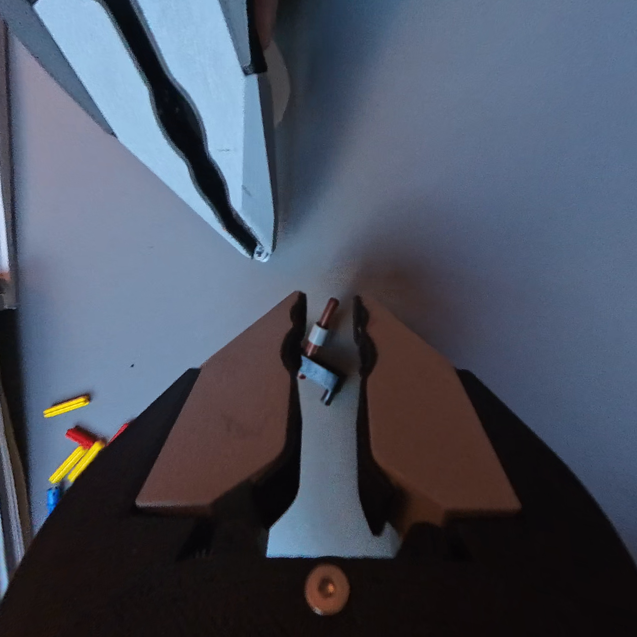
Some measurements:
Quick one: depth of the spot at pixel (546,332)?
(1) 577 mm
(2) 297 mm
(3) 153 mm
(4) 1121 mm
3
how about the spot at pixel (559,329), is it farther than 90 mm from the camera
(1) Yes
(2) No
1
depth of the spot at pixel (519,468)
(1) 36 mm
(2) 67 mm
2
Find the distance between the spot at pixel (162,121) and the camera.
(1) 134 mm
(2) 74 mm
1
